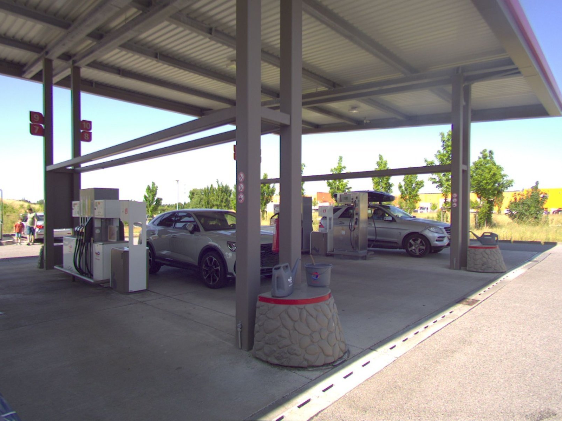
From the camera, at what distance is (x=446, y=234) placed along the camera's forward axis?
36.4ft

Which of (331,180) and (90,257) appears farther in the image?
(331,180)

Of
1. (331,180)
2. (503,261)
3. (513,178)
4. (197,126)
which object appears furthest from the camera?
(331,180)

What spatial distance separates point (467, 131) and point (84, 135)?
1029 centimetres

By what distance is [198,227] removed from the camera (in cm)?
706

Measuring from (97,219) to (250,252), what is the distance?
3.37 metres

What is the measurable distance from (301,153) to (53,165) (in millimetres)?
8199

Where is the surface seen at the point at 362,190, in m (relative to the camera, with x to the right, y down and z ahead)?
(2.99, -0.70, 13.11)

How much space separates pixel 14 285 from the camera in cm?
711

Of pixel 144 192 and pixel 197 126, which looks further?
pixel 144 192

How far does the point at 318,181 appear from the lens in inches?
496

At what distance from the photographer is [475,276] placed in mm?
8016

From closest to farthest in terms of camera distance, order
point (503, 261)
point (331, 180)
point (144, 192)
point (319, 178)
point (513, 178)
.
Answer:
1. point (503, 261)
2. point (319, 178)
3. point (513, 178)
4. point (331, 180)
5. point (144, 192)

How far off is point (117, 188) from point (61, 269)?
8.61 ft

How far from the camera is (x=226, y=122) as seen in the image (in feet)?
13.2

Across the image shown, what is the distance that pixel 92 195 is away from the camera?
7058 millimetres

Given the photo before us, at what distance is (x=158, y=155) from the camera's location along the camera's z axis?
635 cm

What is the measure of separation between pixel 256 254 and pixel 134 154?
318cm

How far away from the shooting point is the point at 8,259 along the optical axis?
37.0 feet

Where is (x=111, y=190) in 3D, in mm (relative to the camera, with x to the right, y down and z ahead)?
(-3607, -410, 7244)

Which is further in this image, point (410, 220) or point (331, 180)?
point (331, 180)

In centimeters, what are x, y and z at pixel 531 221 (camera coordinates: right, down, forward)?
(1908, 79, 2816)

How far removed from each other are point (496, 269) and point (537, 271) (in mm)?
1060
